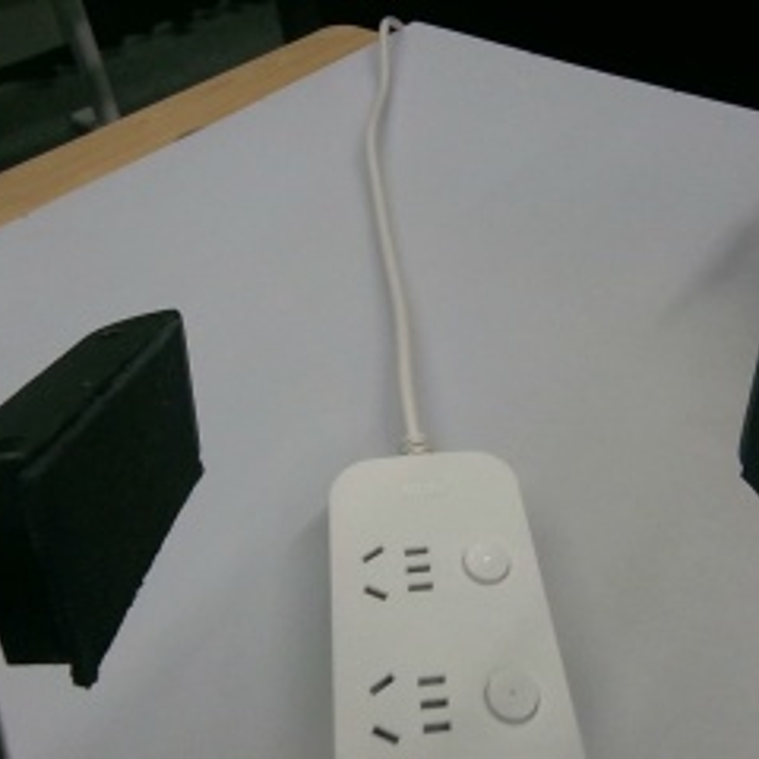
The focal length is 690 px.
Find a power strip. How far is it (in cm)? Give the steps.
Pixel: (450, 687)
Endpoints: (332, 609), (547, 604)
Size in the image = sqrt((547 - 332)^2 + (609 - 604)^2) = 215 px
Real size ≈ 6.7 cm
Distance = focal length * real size / size in the image = 690 * 6.7 / 215 = 21.5 cm
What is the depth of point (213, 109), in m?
0.55
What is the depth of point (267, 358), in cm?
33.7
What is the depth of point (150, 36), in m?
2.43
